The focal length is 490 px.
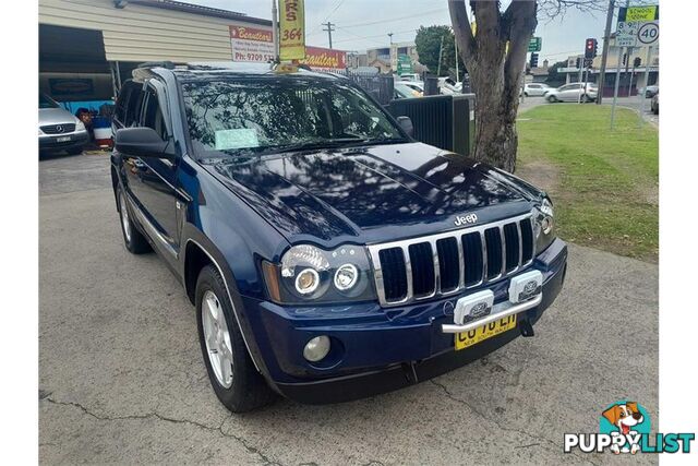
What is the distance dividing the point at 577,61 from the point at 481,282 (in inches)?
2700

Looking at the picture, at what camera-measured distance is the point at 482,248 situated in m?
2.46

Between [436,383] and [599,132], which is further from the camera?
[599,132]

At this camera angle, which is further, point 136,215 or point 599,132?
point 599,132

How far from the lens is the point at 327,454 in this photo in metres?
2.41

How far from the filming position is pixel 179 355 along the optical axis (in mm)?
3350

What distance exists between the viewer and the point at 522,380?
2.96 meters

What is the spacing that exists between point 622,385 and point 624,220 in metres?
3.69

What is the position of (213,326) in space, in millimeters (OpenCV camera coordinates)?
(-784, 542, 2809)

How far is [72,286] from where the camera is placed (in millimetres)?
4641

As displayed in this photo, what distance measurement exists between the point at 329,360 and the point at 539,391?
145cm

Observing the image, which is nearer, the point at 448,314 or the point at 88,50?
the point at 448,314

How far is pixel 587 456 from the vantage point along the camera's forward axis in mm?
2385

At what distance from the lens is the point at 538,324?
3625 mm

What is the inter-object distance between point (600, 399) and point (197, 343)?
2.62 meters

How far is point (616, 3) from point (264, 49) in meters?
13.0

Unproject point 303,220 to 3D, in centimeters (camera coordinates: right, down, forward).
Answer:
(-21, -6, 226)

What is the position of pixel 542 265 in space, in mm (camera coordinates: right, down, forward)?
(1102, 186, 2768)

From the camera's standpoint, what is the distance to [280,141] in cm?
332

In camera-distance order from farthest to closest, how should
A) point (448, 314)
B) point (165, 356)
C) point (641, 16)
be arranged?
1. point (641, 16)
2. point (165, 356)
3. point (448, 314)

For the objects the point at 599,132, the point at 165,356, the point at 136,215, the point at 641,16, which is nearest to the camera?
the point at 165,356

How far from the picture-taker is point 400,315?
7.16 ft

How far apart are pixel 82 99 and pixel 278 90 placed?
19.4 meters
